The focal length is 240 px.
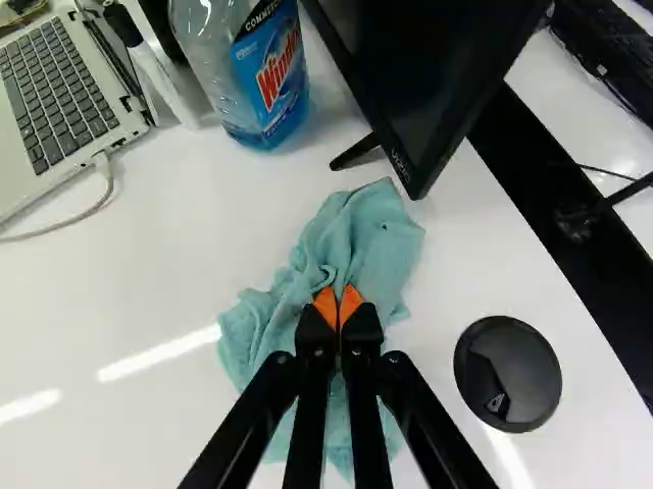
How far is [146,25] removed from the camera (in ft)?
1.062

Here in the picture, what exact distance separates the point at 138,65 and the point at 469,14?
0.884 ft

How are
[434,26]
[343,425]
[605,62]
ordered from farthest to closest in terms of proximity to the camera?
[605,62] > [343,425] > [434,26]

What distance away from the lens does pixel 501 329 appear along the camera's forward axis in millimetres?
212

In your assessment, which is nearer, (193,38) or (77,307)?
(193,38)

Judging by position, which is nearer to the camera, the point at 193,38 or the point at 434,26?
the point at 434,26

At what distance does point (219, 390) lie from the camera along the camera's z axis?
0.659 ft

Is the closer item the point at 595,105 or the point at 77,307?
the point at 77,307

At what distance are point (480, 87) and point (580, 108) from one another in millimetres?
295

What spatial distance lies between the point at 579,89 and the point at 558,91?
0.030 metres

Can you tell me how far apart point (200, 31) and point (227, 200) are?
134 millimetres

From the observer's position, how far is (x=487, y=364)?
20.4 cm

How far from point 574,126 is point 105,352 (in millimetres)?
534

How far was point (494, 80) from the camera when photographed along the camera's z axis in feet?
0.358

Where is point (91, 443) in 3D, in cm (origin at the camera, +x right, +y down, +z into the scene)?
(-19.9, 15.4, 18.8)

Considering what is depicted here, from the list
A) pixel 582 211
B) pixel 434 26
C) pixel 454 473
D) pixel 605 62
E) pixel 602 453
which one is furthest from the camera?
pixel 605 62

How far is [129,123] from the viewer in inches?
10.49

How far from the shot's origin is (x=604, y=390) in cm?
19.8

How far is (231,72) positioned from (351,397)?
0.236m

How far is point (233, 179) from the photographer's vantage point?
0.854 ft

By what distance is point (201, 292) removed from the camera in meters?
0.225

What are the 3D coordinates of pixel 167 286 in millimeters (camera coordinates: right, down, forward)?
(-158, 31, 227)

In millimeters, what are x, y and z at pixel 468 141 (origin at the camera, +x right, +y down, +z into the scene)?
(149, -127, 274)
